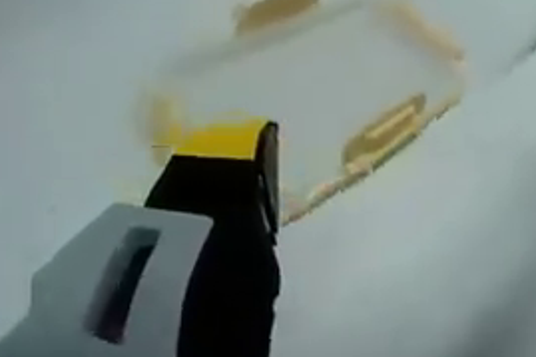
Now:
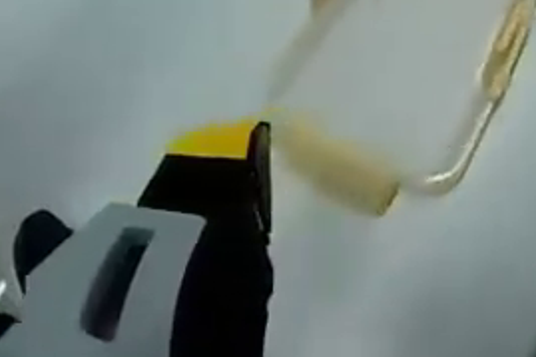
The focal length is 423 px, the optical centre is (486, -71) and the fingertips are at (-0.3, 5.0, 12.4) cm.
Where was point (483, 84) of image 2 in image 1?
[343, 157]
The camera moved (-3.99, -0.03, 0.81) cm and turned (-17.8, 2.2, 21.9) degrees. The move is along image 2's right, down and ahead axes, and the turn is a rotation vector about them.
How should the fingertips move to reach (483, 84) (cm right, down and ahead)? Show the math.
Same point in image 1: (343, 157)
Lens distortion: large, but it mostly cancels out here
With the camera's turn undone = (343, 157) rotated by (17.8, -2.2, -21.9) degrees = (405, 46)
Parallax in x = 405 - 483 = -78 px
Pixels from centre = 405 - 486 = -81 px
Depth = (focal length · move right - pixels from centre · move ahead) / parallax = (423 · (-3.99) - (-81) · 0.81) / (-78) = (-1687.77 - (-65.61)) / (-78) = -1622.16 / (-78) = 20.8 cm
Right of the camera ≈ -0.2 cm
Down from the camera ≈ 8.0 cm
From the fingertips = (right, down, depth) - fingertips = (-0.2, 8.0, 20.8) - (-0.3, 5.0, 12.4) = (0.1, 3.0, 8.4) cm
Between the fingers? no
